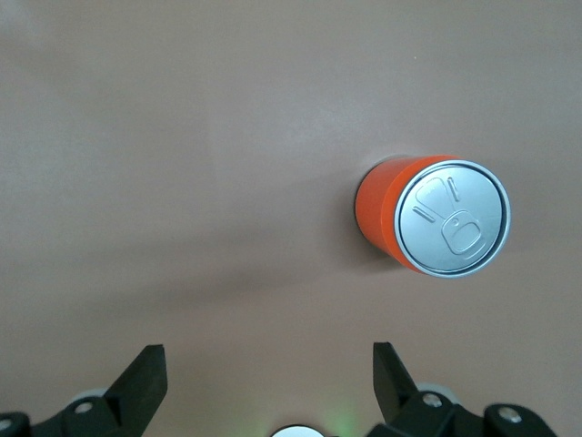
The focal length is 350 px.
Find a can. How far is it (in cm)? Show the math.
Location: (435, 211)
Endpoints: (433, 156), (433, 275)
Size in the image = 275 - 156 = 119 px
True size ≈ 16.6 cm
Distance from the camera = focal length · true size / size in the image = 350 · 16.6 / 119 = 48.8 cm
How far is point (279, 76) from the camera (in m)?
0.637
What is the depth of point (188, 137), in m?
0.647
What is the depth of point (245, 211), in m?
0.672
